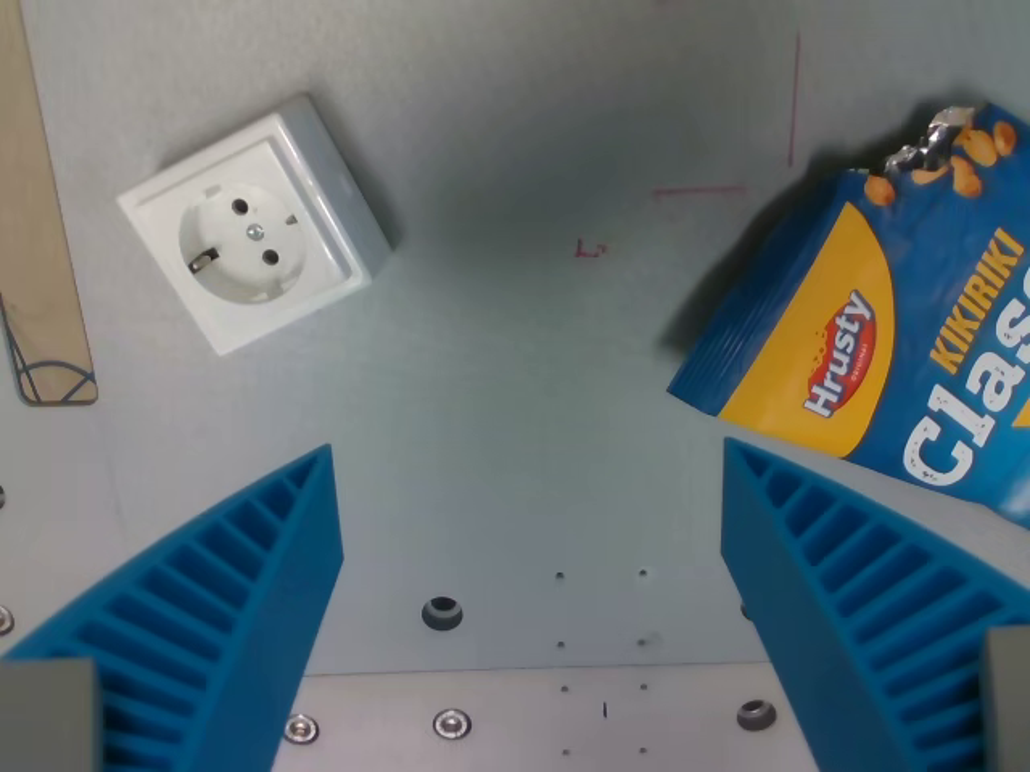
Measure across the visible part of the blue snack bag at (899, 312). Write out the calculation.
Physical size ≈ 12.9 cm
Endpoints: (848, 459), (972, 109)
Size in pixels = sqrt((972 - 848)^2 + (459 - 109)^2) = 371 px
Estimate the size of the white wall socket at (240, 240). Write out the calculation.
Physical size ≈ 7.0 cm
Endpoints: (170, 279), (352, 180)
Size in pixels = sqrt((352 - 170)^2 + (279 - 180)^2) = 207 px
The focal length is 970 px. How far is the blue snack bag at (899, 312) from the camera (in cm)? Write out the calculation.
Distance = focal length * physical size / size in pixels = 970 * 12.9 / 371 = 33.7 cm
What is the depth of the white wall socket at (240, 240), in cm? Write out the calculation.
Distance = focal length * physical size / size in pixels = 970 * 7.0 / 207 = 32.8 cm
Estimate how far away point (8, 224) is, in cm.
36.2
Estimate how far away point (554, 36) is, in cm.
33.8
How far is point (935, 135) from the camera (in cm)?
33.3
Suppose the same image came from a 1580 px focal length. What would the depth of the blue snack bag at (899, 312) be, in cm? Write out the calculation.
Distance = focal length * physical size / size in pixels = 1580 * 12.9 / 371 = 54.9 cm
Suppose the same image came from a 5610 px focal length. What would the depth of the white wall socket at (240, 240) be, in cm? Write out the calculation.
Distance = focal length * physical size / size in pixels = 5610 * 7.0 / 207 = 189.7 cm
